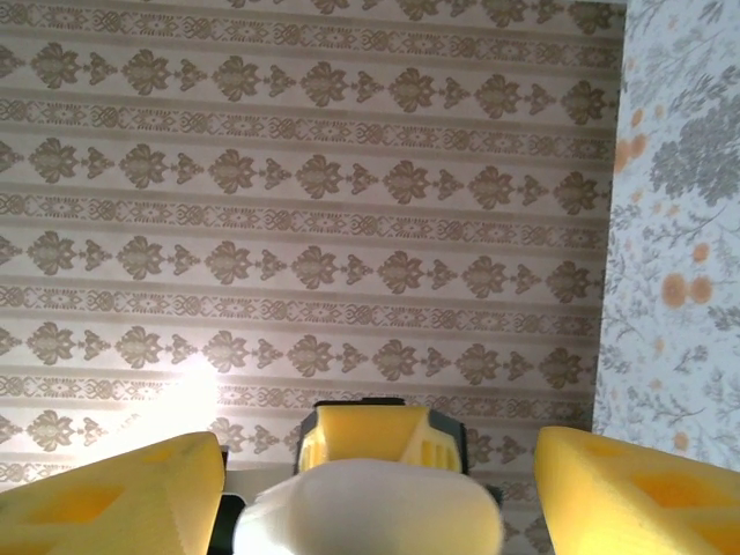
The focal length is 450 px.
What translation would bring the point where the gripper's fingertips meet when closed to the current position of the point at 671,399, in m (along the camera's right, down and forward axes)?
(0.332, 0.101, 0.406)

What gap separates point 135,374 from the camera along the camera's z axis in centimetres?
71.7

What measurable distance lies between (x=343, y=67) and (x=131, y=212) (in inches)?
15.72

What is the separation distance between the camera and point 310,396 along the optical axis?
726mm

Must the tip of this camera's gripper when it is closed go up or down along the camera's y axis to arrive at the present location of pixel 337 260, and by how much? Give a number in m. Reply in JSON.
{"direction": "up", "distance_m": 0.061}

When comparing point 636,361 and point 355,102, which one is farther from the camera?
point 355,102

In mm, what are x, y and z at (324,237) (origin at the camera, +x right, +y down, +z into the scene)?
(-77, -62, 710)

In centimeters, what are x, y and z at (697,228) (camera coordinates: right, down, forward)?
(34.4, -5.2, 47.3)

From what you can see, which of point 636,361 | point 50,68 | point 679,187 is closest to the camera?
point 679,187

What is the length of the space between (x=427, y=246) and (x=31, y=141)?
63.3 cm

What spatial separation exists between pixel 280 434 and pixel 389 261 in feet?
1.079

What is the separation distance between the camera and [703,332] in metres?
0.459

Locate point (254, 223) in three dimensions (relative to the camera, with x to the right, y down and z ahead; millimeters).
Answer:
(-185, -83, 706)

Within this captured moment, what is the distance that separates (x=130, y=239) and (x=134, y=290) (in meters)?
0.080

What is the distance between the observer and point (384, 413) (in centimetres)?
13.4

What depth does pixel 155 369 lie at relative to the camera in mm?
717

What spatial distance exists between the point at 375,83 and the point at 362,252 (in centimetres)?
26.2

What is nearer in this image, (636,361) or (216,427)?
(636,361)

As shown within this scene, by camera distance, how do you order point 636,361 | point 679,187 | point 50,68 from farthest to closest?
1. point 50,68
2. point 636,361
3. point 679,187

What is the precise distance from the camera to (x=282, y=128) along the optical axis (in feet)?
2.286

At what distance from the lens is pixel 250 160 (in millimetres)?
699

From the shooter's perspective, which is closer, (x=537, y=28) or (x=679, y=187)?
(x=679, y=187)

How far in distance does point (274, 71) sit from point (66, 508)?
72.3 cm

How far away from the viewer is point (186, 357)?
2.353ft

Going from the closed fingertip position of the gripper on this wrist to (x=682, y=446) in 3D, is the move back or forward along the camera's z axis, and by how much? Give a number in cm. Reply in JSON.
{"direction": "forward", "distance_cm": 38.5}

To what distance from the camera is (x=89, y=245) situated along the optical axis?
70.1 centimetres

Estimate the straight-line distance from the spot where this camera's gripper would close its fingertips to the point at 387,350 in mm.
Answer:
638
